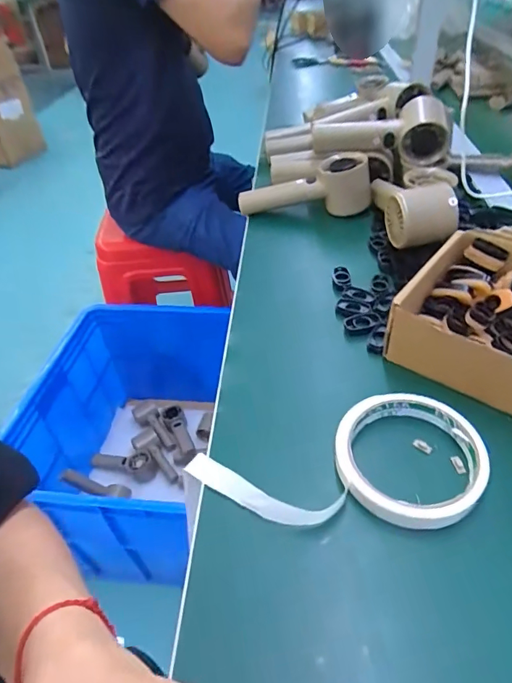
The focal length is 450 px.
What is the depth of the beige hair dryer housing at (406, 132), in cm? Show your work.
Edges: (312, 150), (447, 112)
True span ≈ 17.1 cm
Span in pixels = √((447 − 312)² + (150 − 112)²) = 140 px
Depth = focal length × true span / span in pixels = 450 × 17.1 / 140 = 55.0 cm
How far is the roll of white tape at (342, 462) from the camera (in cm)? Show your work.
Edges: (188, 464), (490, 474)
True span ≈ 19.5 cm
Span in pixels = √((490 − 188)² + (474 − 464)²) = 302 px
Depth = focal length × true span / span in pixels = 450 × 19.5 / 302 = 29.1 cm
